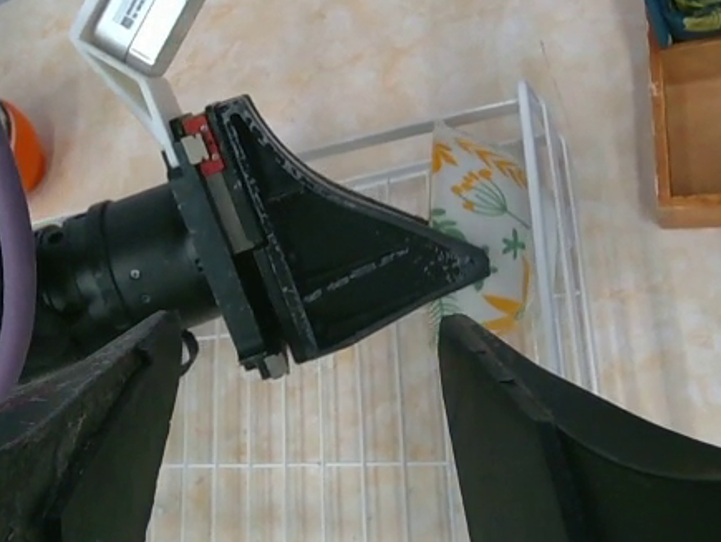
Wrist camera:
**Depth to the point at (554, 532), please.**
8 centimeters

**Checking: how far is the point at (705, 221) from my camera right now?**
35 centimeters

**Compute the depth of the point at (151, 325) in camera coordinates.**
13 centimeters

**Camera-to-point at (382, 388) range?**
44 centimeters

**What distance is there between the point at (382, 388) and the point at (705, 221)?**
22 centimeters

**Which of these two is further from the camera: the point at (181, 65), the point at (600, 466)?**
the point at (181, 65)

**How far from the camera would you say the point at (398, 522) is?**
42 centimeters

